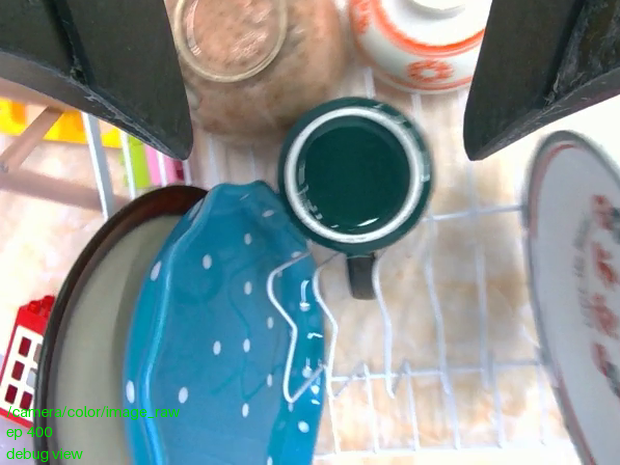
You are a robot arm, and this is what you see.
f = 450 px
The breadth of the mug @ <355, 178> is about 7.9 cm.
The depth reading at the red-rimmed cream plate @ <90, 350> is 19.4 cm.
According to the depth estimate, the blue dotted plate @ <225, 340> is 23.7 cm from the camera.
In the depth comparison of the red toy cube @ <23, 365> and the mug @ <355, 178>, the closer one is the mug.
